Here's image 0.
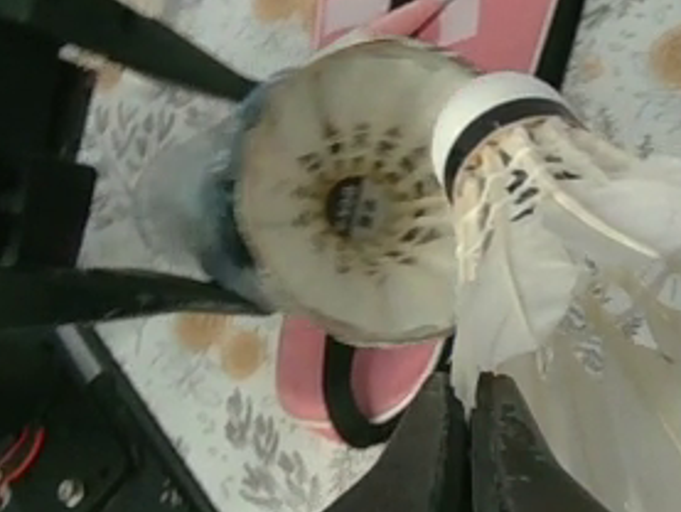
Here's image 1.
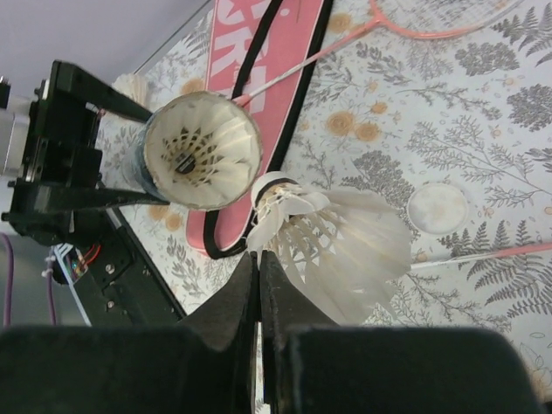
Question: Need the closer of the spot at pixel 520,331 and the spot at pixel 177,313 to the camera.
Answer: The spot at pixel 520,331

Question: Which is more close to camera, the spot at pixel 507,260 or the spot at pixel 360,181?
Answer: The spot at pixel 507,260

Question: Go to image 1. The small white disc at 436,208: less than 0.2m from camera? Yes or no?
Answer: No

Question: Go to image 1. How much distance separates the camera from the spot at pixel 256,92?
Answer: 0.578m

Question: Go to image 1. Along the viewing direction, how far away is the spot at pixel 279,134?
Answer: 0.544m

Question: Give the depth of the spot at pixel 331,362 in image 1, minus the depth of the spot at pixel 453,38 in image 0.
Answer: -0.555m

